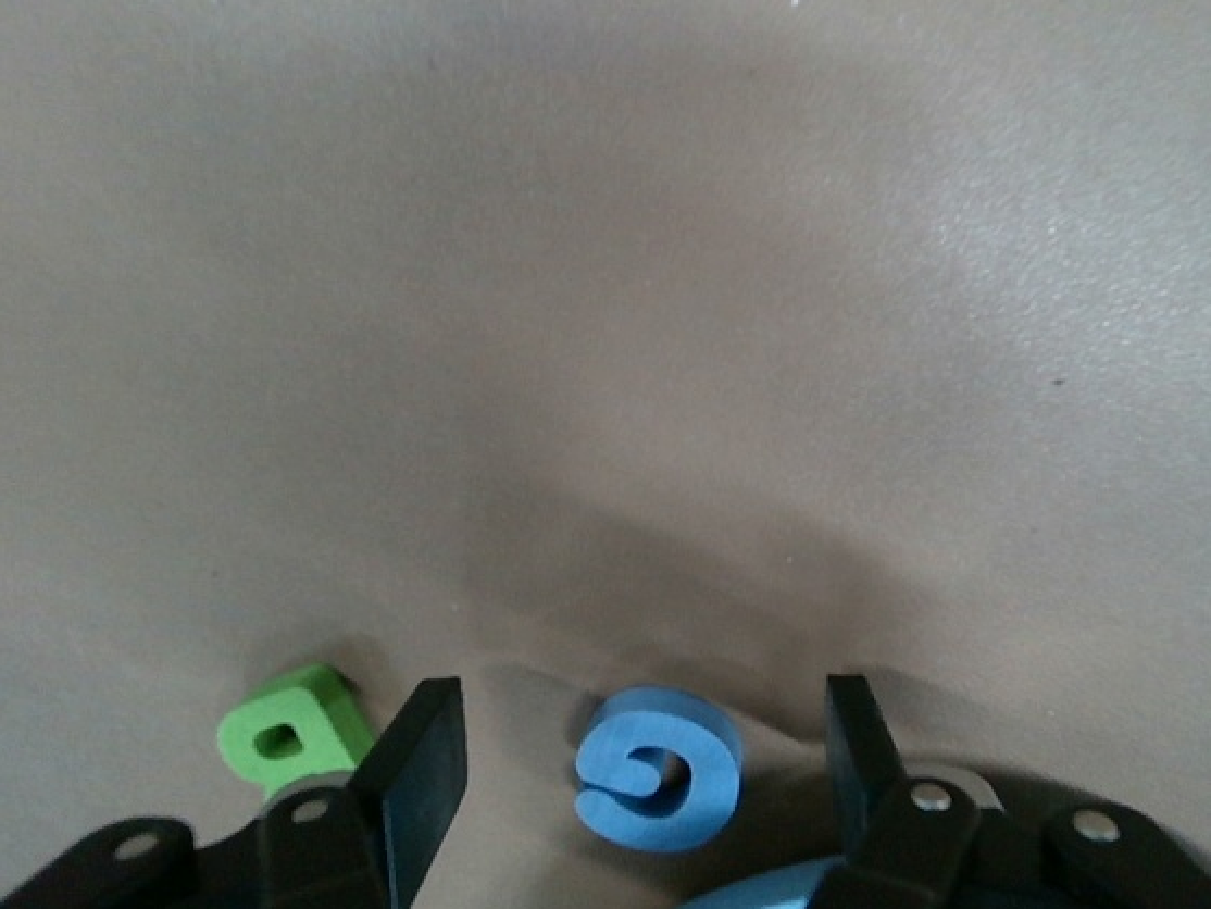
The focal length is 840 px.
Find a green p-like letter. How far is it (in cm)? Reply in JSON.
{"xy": [298, 727], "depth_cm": 16.1}
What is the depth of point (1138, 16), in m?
0.126
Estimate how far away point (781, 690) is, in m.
0.158
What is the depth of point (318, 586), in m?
0.160
